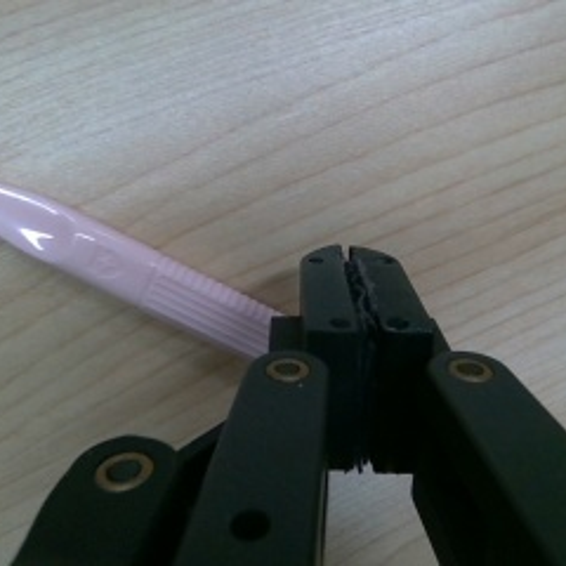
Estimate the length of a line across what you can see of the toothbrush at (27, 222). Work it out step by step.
Actual size: about 1.1 cm
Edges: (17, 246), (40, 197)
Apparent size = sqrt((40 - 17)^2 + (246 - 197)^2) = 54 px
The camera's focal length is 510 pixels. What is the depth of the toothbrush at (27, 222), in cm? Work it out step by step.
Distance from the camera = focal length * actual size / apparent size = 510 * 1.1 / 54 = 10.4 cm
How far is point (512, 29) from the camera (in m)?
0.12
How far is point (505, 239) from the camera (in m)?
0.12
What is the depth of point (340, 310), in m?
0.08
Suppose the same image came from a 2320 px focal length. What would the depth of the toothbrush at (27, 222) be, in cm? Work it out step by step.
Distance from the camera = focal length * actual size / apparent size = 2320 * 1.1 / 54 = 47.3 cm
